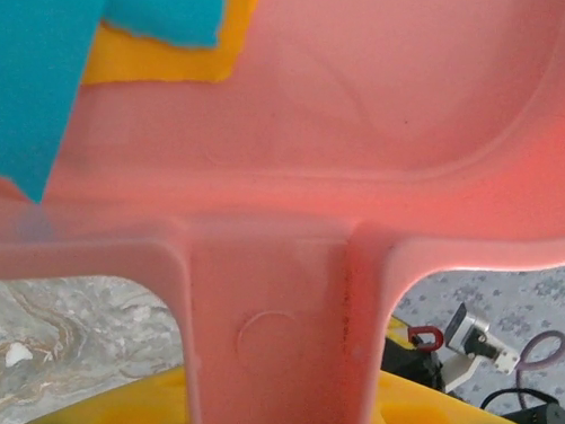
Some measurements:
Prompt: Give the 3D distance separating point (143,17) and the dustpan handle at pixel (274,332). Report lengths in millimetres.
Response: That's roughly 58 mm.

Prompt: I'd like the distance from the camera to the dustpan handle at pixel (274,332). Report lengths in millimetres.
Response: It's roughly 59 mm from the lens.

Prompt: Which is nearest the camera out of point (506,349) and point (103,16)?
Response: Point (103,16), it seems.

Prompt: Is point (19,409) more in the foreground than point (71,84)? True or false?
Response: False.

